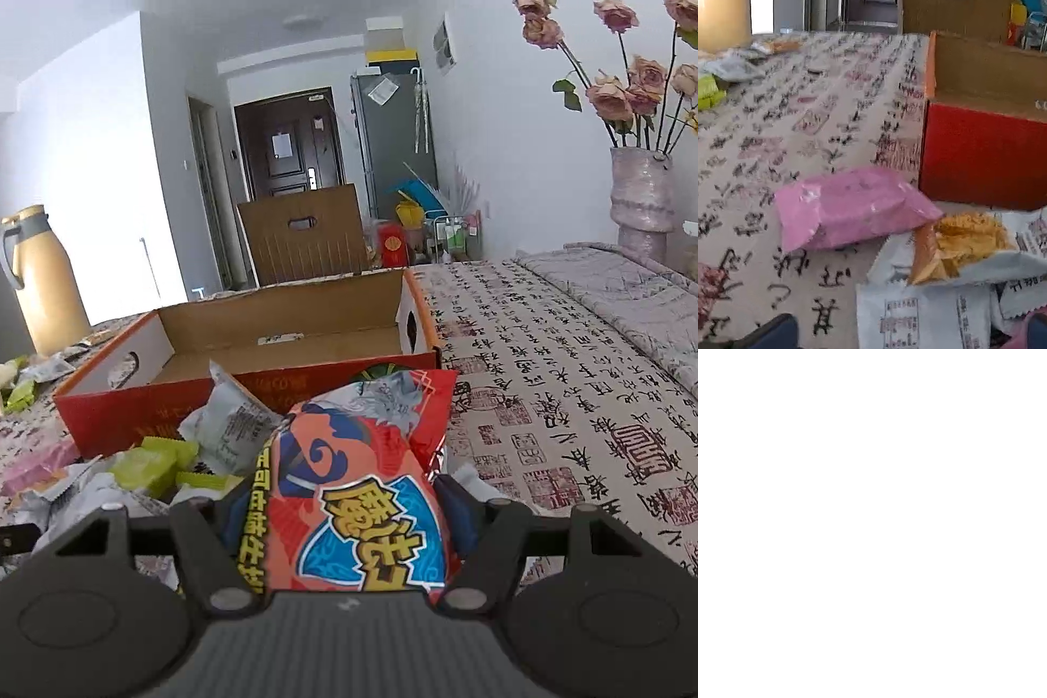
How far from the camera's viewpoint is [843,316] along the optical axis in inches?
6.86

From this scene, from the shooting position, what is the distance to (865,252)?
212 mm

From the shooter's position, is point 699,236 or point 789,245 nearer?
point 789,245

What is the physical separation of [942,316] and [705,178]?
0.20 metres

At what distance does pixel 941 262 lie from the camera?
15.4 centimetres

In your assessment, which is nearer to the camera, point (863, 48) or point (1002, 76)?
point (1002, 76)

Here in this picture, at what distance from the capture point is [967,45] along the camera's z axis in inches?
16.00

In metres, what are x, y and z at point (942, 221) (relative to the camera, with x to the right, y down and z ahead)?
(0.036, 0.024, 0.194)

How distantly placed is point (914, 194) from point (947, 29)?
107.9 centimetres

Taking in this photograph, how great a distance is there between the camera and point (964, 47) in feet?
1.34

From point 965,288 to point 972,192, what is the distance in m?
0.10

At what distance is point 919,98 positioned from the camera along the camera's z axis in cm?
40.9

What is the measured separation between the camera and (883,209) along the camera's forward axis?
0.20 metres

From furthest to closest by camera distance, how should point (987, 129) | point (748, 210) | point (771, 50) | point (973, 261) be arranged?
point (771, 50) > point (748, 210) > point (987, 129) > point (973, 261)

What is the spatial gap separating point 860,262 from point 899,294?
0.130 ft

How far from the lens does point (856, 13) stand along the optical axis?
177.09 inches

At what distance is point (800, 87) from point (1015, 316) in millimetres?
357

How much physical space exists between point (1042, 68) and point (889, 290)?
1.134ft

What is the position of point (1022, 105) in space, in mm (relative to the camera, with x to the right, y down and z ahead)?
(174, -85, 423)

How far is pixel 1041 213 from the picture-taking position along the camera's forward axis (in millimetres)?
188

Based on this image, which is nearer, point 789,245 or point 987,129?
point 789,245

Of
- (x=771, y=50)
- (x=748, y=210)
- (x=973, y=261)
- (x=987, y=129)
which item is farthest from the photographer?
(x=771, y=50)

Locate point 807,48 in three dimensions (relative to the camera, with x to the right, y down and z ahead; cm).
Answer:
(-11.0, -20.8, 60.1)
